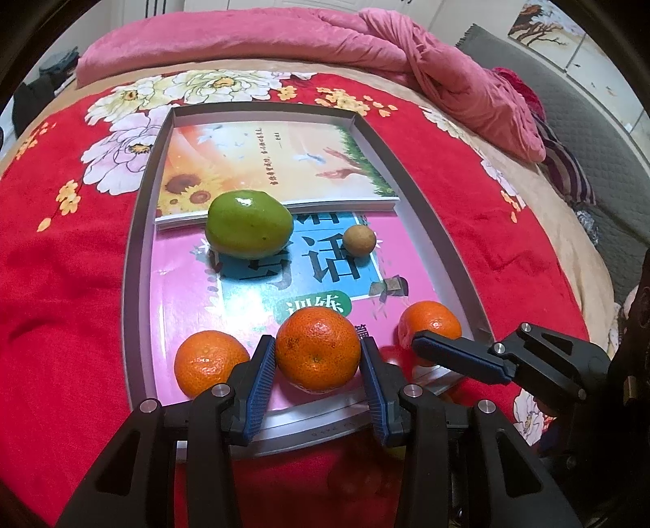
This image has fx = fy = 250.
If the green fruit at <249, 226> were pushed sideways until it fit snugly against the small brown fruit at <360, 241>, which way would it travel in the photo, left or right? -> right
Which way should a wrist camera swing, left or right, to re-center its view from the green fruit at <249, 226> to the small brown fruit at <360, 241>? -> right
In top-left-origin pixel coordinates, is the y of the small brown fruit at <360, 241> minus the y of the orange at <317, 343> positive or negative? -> negative
